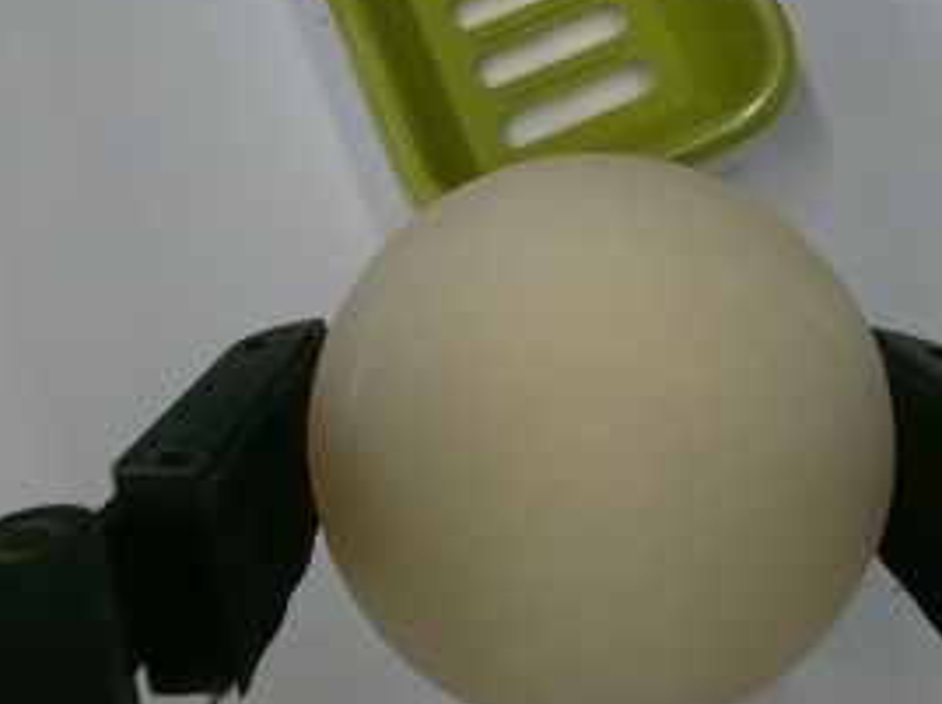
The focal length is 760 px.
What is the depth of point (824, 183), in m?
0.199
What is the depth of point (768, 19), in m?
0.166
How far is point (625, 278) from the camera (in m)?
0.075
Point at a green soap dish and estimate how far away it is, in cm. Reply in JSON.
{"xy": [558, 19], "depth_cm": 19.9}
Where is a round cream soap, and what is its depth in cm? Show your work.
Position in the image: (600, 415)
Edge pixels: (309, 443), (891, 443)
Apparent size = 891 - 309 = 582 px
True size ≈ 6.3 cm
Distance = focal length · true size / apparent size = 760 · 6.3 / 582 = 8.2 cm
